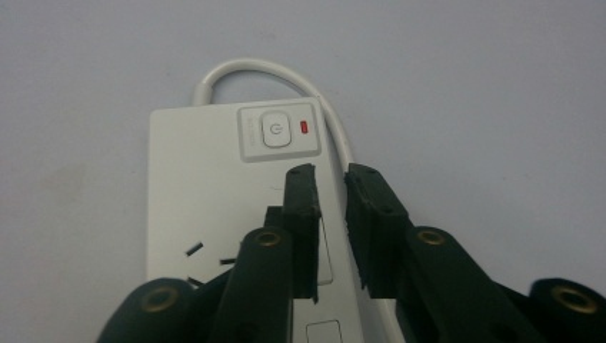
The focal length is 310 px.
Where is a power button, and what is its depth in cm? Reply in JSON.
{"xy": [275, 117], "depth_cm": 15.2}
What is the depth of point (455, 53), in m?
0.208
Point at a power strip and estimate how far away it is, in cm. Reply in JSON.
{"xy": [226, 147], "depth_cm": 14.7}
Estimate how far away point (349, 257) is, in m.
0.136
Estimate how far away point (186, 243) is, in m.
0.132
